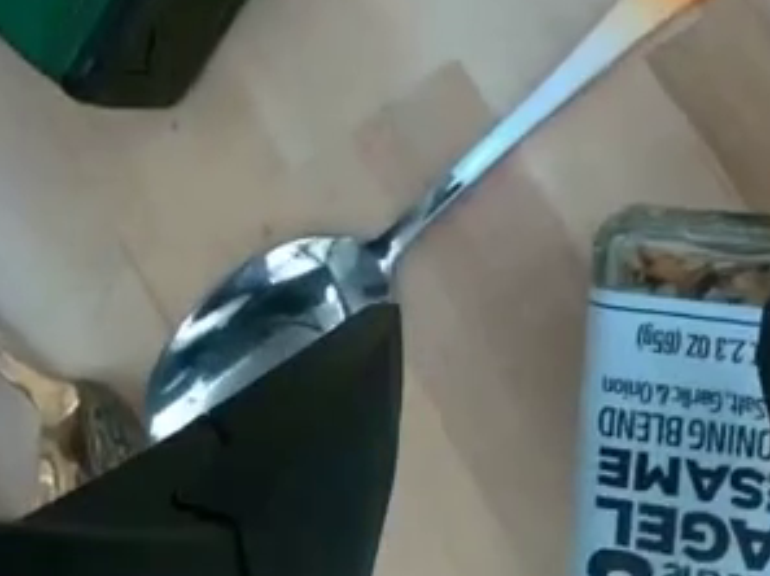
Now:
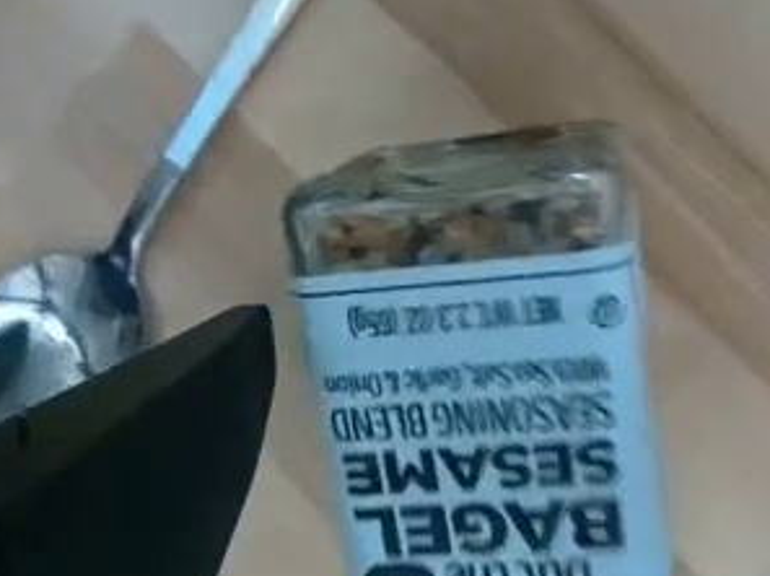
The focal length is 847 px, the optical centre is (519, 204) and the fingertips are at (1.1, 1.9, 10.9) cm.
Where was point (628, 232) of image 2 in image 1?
out of view
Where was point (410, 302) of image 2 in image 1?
[695, 330]
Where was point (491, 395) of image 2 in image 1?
[744, 423]
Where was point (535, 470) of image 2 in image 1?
[766, 496]
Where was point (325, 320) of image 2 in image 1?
[617, 330]
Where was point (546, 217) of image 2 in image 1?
out of view
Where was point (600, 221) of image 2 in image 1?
out of view
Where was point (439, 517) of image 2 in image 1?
[671, 519]
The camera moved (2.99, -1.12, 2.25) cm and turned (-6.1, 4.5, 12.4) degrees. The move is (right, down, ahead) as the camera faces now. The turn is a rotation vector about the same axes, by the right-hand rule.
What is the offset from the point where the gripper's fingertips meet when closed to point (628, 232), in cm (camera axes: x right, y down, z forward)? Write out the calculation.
Same point in image 1: out of view, so can't triangulate
Depth: about 9.7 cm
Right of the camera = (x - centre x) * depth / focal length = (628 - 519) * 9.7 / 847 = 1.2 cm
Down from the camera = (y - centre y) * depth / focal length = (232 - 204) * 9.7 / 847 = 0.3 cm
From the fingertips = (right, down, depth) - fingertips = (1.2, 0.3, 9.7) - (1.1, 1.9, 10.9) = (0.1, -1.6, -1.2) cm
Between the fingers? no
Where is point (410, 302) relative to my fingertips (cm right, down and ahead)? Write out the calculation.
Same point in image 1: (695, 330)
Lens distortion: small
With the camera's turn undone = (695, 330) rotated by (6.1, -4.5, -12.4) degrees = (639, 206)
Disparity in x = 639 - 410 = 229 px
Pixels from centre = 639 - 519 = 120 px
Depth = (focal length * move right - pixels from centre * move ahead) / disparity = (847 * 2.99 - 120 * 2.25) / 229 = (2532.53 - 270) / 229 = 2262.53 / 229 = 9.9 cm
Right of the camera = (x - centre x) * depth / focal length = (410 - 519) * 9.9 / 847 = -1.3 cm
Down from the camera = (y - centre y) * depth / focal length = (302 - 204) * 9.9 / 847 = 1.1 cm
From the fingertips = (right, down, depth) - fingertips = (-1.3, 1.1, 9.9) - (1.1, 1.9, 10.9) = (-2.4, -0.8, -1.0) cm
Between the fingers? maybe
